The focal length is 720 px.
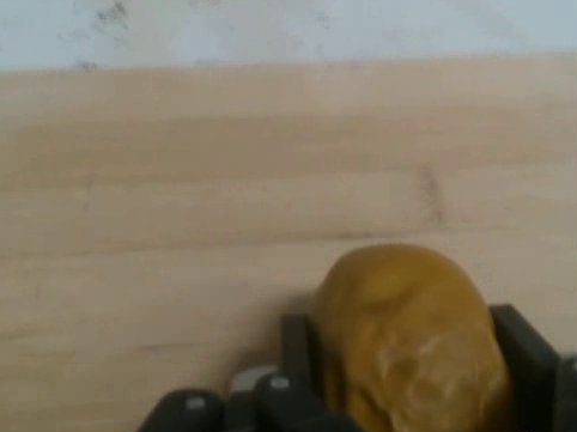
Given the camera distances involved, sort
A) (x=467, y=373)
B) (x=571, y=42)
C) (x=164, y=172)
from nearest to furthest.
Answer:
(x=467, y=373) → (x=164, y=172) → (x=571, y=42)

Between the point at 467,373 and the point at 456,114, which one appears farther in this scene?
the point at 456,114

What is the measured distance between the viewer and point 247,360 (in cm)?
22.2

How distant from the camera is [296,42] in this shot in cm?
27.1

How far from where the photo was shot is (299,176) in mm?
249

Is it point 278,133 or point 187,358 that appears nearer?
point 187,358

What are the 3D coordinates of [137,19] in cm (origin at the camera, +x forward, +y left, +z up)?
(26.7, 5.6, 7.2)

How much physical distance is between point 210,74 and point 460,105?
0.301 ft

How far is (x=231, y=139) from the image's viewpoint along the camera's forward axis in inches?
9.90

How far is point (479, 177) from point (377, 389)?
0.127m

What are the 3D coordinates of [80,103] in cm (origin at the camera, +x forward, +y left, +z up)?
(25.0, 7.2, 3.9)

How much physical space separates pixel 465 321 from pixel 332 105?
0.120 meters

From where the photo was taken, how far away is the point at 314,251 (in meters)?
0.239

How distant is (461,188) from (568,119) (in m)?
0.052

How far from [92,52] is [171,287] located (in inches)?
3.67

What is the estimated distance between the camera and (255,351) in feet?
0.733

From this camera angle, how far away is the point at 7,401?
20.9cm

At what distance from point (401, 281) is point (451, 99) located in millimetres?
120

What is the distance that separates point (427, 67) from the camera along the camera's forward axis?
273 mm

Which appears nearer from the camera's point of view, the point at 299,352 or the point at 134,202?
the point at 299,352

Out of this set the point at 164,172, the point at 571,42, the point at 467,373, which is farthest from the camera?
the point at 571,42

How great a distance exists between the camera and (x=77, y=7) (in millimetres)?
266

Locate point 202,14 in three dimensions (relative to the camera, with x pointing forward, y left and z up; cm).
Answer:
(27.1, 3.2, 7.5)
